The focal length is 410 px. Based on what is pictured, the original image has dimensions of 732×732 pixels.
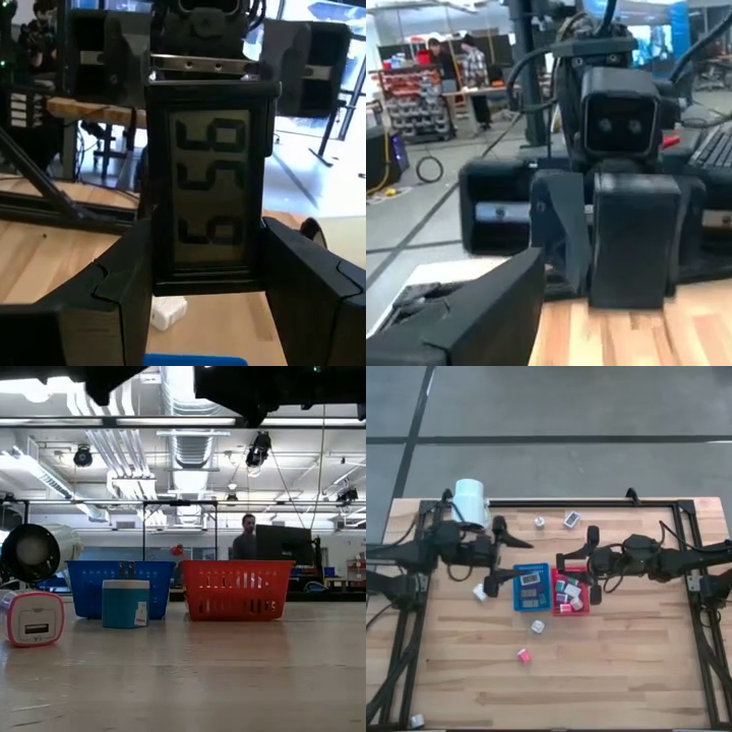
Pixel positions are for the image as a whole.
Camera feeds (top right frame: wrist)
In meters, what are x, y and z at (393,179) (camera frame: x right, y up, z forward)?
(-1.585, 0.029, 4.547)

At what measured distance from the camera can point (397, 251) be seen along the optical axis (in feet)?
9.884

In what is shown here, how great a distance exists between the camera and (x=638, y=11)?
106.6 centimetres

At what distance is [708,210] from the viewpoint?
23.3 centimetres

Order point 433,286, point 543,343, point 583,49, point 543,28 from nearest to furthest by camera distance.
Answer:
point 583,49
point 543,343
point 433,286
point 543,28

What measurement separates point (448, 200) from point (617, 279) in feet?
12.685

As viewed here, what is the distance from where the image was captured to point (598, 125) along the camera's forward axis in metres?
0.238

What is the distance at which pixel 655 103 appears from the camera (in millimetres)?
230

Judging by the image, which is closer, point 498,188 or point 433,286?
point 498,188

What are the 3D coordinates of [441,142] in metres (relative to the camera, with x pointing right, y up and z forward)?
(-1.297, 0.502, 5.323)

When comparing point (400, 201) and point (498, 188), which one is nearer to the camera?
point (498, 188)

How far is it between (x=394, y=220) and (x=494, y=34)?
8.386ft

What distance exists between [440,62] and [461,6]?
0.674m

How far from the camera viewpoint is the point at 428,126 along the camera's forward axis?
5219 mm

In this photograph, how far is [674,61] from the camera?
1.284 m

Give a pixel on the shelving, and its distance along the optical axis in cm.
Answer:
(416, 87), 507.2 cm

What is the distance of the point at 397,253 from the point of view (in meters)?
2.990

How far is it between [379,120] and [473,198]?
5124mm
